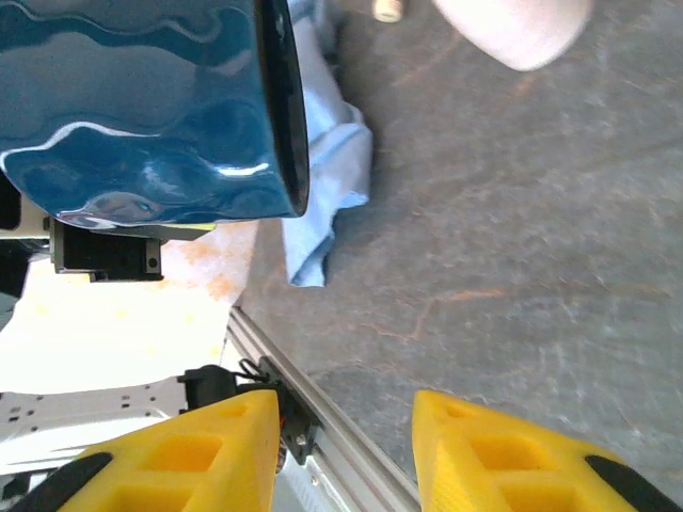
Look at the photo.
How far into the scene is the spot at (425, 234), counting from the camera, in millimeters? 410
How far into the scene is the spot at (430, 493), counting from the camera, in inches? 3.0
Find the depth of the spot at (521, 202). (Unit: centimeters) 32.3
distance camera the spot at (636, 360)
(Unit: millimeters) 243
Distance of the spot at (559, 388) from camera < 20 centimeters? Nope.
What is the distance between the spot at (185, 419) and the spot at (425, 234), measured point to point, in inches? 14.0
